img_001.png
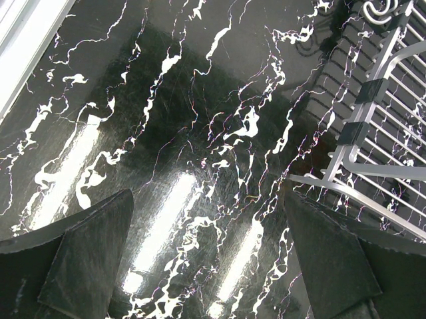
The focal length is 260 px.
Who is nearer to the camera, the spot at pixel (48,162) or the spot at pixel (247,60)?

the spot at pixel (48,162)

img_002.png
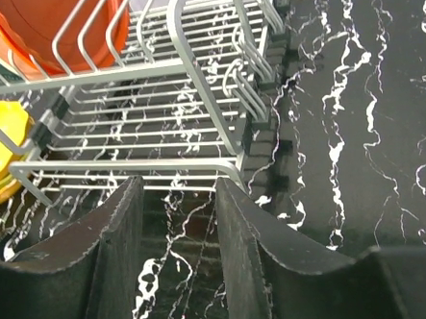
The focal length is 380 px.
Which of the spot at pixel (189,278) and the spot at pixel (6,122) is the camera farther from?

the spot at pixel (6,122)

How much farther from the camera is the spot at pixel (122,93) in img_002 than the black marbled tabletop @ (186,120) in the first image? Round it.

32 centimeters

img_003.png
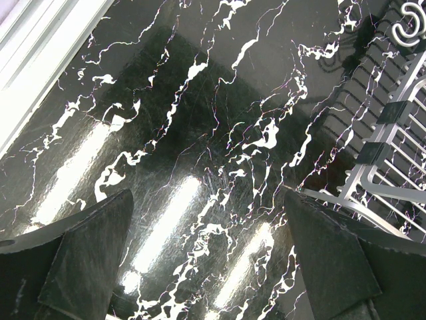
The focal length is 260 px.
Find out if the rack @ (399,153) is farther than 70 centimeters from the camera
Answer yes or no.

no

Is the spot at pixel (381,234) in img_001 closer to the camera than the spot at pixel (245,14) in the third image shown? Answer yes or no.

yes

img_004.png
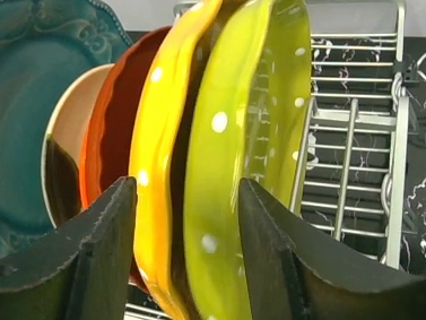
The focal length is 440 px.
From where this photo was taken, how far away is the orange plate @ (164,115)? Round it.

18 centimeters

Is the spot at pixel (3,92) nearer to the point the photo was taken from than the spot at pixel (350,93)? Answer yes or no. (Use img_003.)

yes

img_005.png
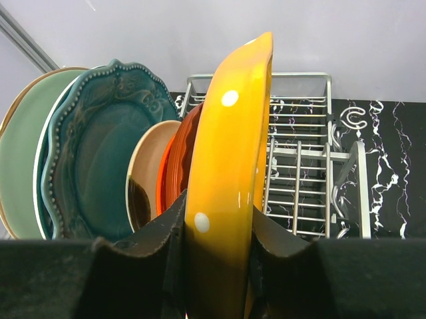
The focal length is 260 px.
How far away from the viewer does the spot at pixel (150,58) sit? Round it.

59 centimeters

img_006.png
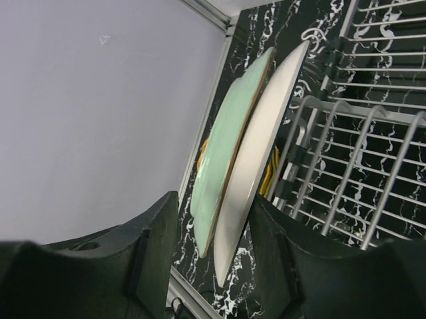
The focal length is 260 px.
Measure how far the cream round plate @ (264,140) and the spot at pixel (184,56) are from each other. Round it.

65 centimeters

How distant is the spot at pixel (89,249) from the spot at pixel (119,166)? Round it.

64 centimeters

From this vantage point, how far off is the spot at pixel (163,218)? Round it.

10 centimeters

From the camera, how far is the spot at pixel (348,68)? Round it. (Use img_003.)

37 centimeters

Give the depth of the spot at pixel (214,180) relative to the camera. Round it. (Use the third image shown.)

33 centimeters

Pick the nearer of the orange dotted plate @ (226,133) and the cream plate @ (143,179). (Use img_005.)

the orange dotted plate

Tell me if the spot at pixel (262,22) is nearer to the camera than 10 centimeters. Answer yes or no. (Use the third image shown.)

no

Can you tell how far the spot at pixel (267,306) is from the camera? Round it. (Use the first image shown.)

37 centimeters

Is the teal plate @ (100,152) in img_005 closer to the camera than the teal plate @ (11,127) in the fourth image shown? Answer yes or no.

yes

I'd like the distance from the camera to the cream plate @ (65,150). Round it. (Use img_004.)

28 centimeters

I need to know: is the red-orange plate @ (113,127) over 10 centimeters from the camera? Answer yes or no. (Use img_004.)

yes

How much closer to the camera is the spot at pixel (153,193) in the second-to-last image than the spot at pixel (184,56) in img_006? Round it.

46 centimeters

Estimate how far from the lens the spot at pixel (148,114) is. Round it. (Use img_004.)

18 centimeters

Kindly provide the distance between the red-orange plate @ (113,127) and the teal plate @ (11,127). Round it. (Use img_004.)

9 centimeters

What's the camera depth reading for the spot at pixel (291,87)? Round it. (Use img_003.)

34 centimeters

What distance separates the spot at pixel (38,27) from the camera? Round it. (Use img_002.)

32 centimeters

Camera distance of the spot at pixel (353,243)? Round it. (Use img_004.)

49 centimeters

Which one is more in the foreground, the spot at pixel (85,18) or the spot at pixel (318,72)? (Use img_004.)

the spot at pixel (85,18)

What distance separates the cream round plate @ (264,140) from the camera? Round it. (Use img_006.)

12 centimeters

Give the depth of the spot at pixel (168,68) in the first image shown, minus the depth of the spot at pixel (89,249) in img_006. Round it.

23 centimeters

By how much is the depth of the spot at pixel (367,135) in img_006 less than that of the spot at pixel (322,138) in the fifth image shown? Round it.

13 centimeters

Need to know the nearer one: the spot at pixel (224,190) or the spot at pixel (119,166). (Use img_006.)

the spot at pixel (224,190)

